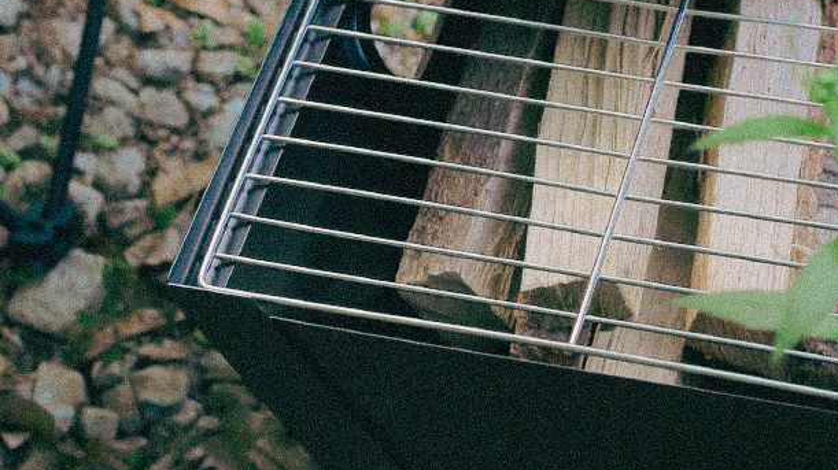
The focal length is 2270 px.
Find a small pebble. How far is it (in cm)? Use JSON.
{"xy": [62, 293], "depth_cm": 143.0}
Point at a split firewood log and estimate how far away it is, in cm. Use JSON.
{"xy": [767, 81], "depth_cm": 101.2}
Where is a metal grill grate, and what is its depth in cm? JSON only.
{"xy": [665, 82], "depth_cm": 96.7}
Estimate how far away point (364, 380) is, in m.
0.921
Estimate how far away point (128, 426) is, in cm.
137.3
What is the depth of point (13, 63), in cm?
155.1
